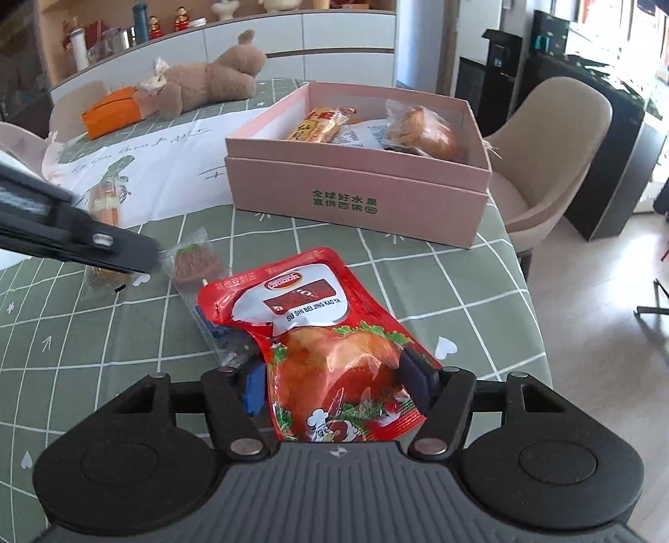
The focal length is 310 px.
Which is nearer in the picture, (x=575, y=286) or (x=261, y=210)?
(x=261, y=210)

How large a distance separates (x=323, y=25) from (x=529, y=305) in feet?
4.522

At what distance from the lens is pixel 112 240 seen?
0.105m

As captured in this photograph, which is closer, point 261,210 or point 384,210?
point 384,210

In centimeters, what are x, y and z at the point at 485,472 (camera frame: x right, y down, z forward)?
(2.8, 3.6, 4.6)

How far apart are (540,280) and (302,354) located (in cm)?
146.5

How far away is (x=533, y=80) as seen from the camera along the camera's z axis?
1.506 m

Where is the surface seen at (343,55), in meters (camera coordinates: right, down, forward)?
(0.022, -0.993, 1.108)

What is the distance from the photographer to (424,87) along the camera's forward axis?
2802 mm

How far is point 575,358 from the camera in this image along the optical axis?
0.971m

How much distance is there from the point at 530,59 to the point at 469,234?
2.221 m

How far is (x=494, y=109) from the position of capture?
1.737m

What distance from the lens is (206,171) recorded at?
0.311m

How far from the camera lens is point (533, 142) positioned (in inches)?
30.60

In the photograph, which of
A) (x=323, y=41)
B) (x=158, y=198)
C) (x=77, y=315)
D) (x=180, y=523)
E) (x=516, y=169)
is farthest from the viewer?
(x=323, y=41)

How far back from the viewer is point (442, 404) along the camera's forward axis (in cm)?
7.2

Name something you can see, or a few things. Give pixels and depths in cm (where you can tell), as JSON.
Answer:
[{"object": "desk", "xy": [481, 301], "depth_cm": 19.3}, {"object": "glossy red pouch", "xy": [330, 347]}]

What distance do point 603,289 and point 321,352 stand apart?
1760mm
